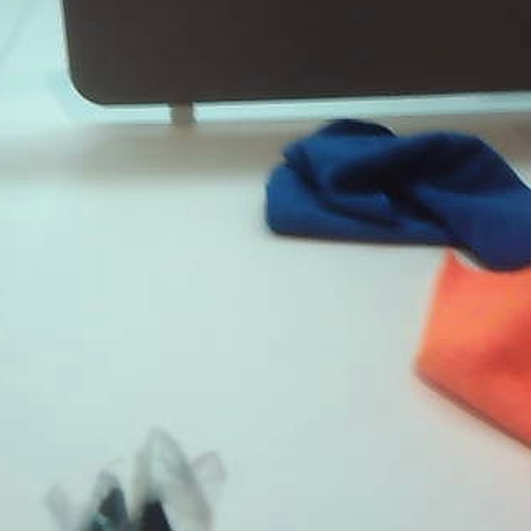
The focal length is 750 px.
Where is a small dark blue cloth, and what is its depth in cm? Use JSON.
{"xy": [404, 196], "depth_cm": 51.3}
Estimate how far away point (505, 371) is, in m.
0.342
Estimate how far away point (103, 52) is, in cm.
65.9
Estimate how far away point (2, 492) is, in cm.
31.2
